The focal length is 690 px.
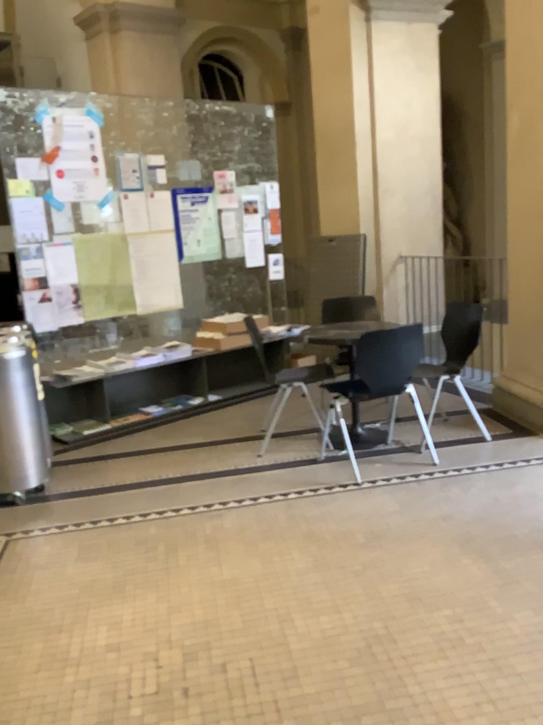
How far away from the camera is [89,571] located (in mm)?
2950

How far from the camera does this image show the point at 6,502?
3.77 metres

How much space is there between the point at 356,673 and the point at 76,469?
2.53 metres

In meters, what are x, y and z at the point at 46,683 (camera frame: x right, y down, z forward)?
(-0.72, 1.03, 2.24)

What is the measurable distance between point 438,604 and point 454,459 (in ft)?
5.07

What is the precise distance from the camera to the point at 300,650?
7.50 ft

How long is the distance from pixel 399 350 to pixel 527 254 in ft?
3.30

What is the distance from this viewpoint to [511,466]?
3.75 m

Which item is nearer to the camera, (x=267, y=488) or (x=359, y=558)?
(x=359, y=558)

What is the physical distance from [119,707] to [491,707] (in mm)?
1102

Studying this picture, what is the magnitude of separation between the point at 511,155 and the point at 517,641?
321 centimetres

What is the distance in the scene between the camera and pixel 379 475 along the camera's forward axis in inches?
148

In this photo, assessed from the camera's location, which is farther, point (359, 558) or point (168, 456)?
point (168, 456)

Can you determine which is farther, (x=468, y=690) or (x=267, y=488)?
(x=267, y=488)

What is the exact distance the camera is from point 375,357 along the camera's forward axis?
4.29m

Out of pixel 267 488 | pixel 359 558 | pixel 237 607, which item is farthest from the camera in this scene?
pixel 267 488

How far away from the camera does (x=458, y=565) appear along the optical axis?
9.01ft

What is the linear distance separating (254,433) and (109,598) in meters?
2.15

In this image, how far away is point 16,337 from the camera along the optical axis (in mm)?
3763

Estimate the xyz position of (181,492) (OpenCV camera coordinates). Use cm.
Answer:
(-49, 71, 375)

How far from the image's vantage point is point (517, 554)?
2.78 meters

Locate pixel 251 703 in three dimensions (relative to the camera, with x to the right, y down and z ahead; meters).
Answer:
(-0.06, 1.02, 2.06)

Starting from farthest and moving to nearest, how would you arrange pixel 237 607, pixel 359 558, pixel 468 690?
pixel 359 558 > pixel 237 607 > pixel 468 690
